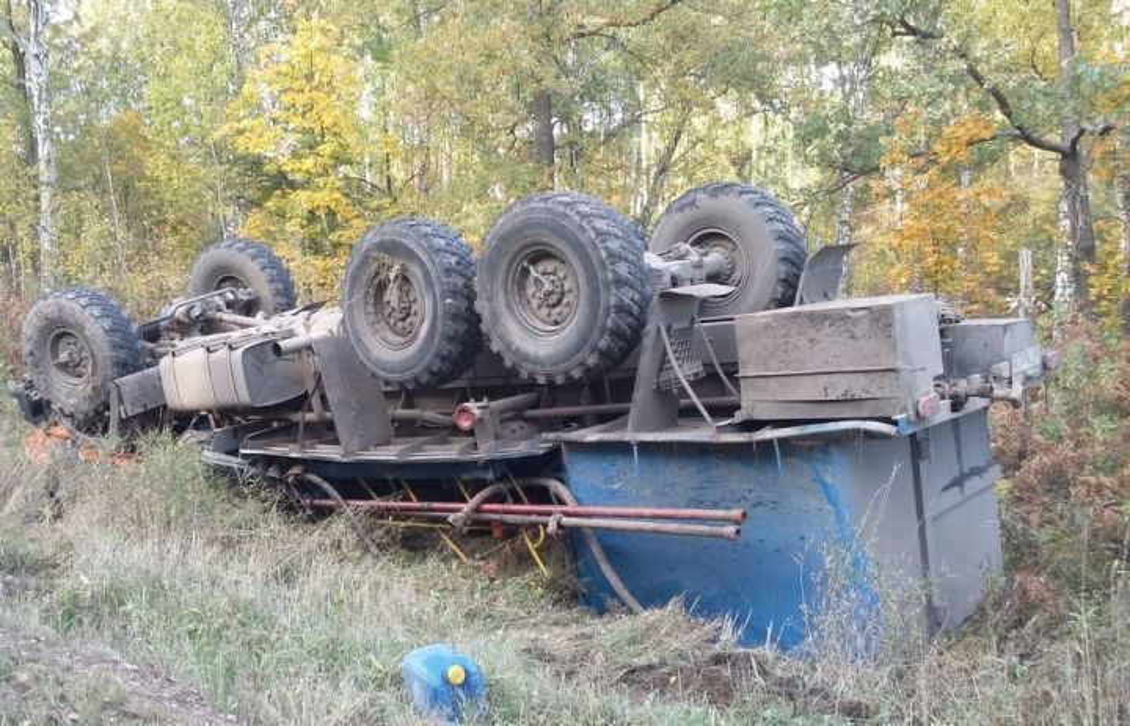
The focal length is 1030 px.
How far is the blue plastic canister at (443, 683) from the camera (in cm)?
341.8
